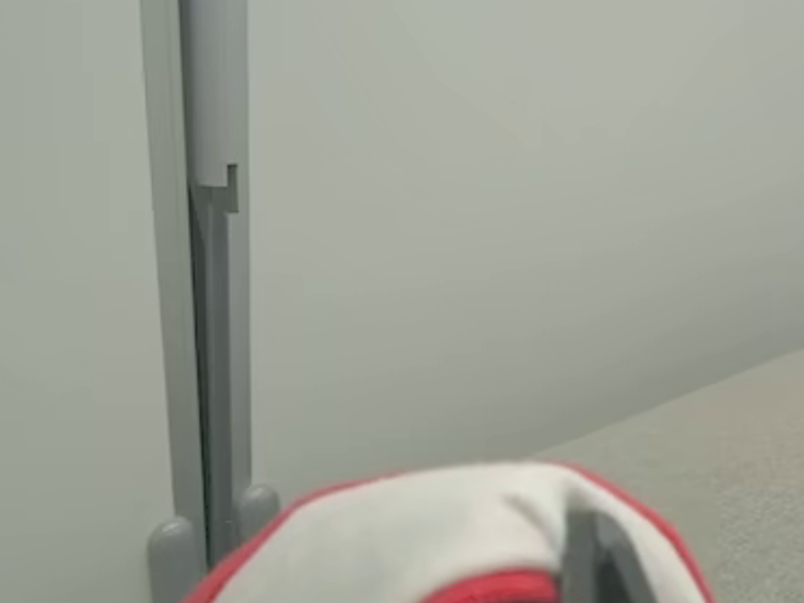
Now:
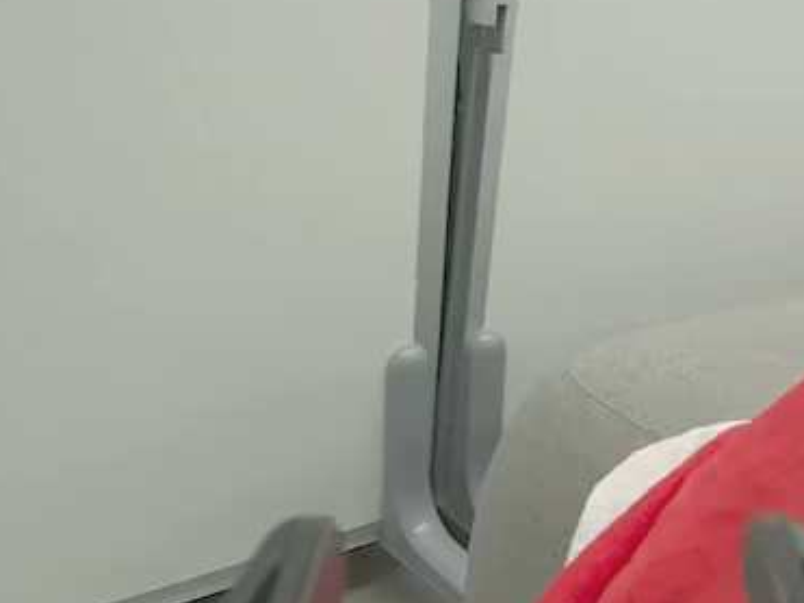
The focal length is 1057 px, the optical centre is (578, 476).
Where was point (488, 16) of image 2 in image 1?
[218, 177]
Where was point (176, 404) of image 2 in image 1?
out of view
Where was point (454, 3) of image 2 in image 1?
[177, 168]
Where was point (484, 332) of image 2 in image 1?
[253, 488]
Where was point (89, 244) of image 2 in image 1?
out of view
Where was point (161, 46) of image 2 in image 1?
out of view
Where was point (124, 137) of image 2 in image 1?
out of view
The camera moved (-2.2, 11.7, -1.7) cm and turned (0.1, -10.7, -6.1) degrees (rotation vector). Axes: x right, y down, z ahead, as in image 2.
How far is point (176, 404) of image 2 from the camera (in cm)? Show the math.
Same point in image 1: out of view, so can't triangulate
Estimated depth: about 75.4 cm
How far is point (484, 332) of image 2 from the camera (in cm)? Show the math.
Same point in image 1: (253, 488)
Lens distortion: small
Corrected for the turn = (253, 488) rotated by (-0.1, 10.7, 6.1) degrees = (460, 466)
Disparity in y = 466 - 332 = 134 px
Pixels from centre = 466 - 476 = -10 px
Depth = (focal length * move down - pixels from centre * move ahead) / disparity = (1057 * 11.7 - (-10) * (-1.7)) / 134 = (12366.9 - 17) / 134 = 12349.9 / 134 = 92.2 cm
